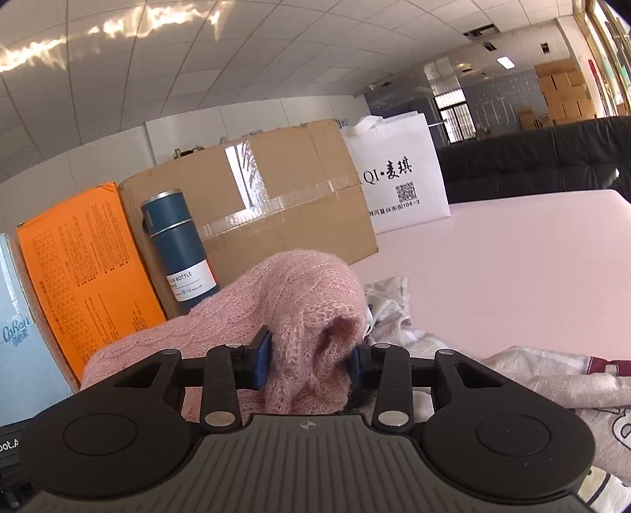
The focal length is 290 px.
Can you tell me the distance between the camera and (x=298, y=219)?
1.687ft

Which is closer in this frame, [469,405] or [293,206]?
[469,405]

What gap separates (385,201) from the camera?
2.181 ft

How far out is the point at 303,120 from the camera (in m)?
4.857

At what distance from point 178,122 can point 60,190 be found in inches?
76.89

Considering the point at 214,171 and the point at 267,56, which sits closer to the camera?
the point at 214,171

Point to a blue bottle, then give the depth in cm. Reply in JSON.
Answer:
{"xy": [182, 253], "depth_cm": 36.8}

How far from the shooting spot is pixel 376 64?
156.62 inches

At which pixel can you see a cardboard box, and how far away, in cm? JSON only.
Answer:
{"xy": [276, 197], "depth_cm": 49.5}

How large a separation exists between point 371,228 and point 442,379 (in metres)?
0.524

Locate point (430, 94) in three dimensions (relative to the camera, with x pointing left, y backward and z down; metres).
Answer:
(-2.466, -4.741, -3.307)

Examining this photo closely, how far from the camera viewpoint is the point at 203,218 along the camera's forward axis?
44.4cm

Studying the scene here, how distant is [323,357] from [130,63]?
10.164 feet

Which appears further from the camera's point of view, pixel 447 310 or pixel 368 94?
pixel 368 94

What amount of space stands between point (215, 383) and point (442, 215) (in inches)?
27.87

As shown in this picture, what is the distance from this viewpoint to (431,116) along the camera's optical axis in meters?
5.090

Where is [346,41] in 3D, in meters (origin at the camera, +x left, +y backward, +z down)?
(-0.534, -2.996, -2.858)

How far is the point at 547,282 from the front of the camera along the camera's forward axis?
0.240 m

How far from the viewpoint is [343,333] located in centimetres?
11.3
